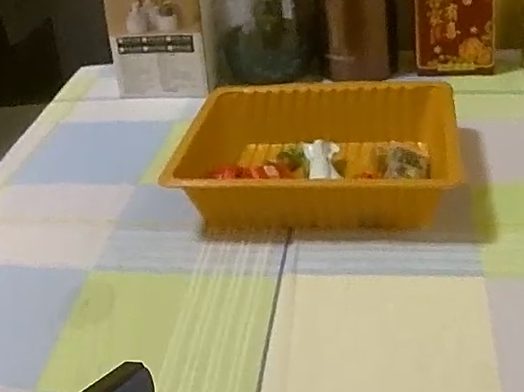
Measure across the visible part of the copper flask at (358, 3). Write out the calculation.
Actual span ≈ 10.0 cm
Edges: (318, 5), (394, 3)
Span in the image = √((394 - 318)² + (5 - 3)²) = 76 px
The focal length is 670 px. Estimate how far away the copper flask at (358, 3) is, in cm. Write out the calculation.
Distance = focal length · actual span / span in the image = 670 · 10.0 / 76 = 88.2 cm
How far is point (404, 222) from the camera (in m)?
0.611
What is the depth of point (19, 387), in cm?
46.3
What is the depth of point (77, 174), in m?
0.727
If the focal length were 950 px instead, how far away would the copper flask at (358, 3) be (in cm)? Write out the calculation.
Distance = focal length · actual span / span in the image = 950 · 10.0 / 76 = 125.0 cm
